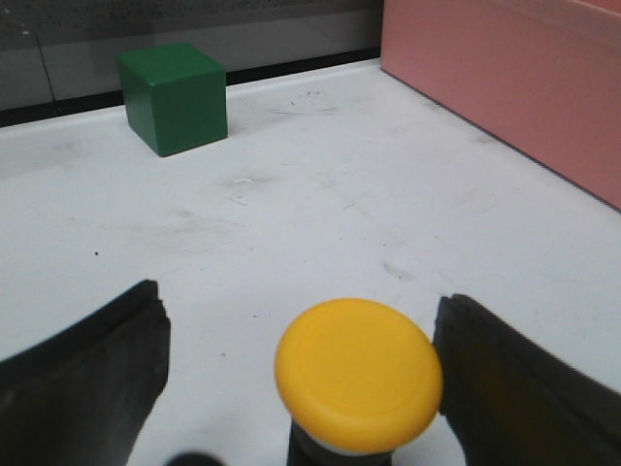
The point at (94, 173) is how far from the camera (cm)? 28.0 cm
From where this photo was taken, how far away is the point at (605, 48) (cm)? 25.8 cm
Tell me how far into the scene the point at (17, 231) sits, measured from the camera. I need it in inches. 9.4 in
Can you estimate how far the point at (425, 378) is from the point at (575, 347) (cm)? 13.8 cm
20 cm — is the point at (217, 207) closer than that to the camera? No
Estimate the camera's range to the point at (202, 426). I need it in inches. 6.6 in
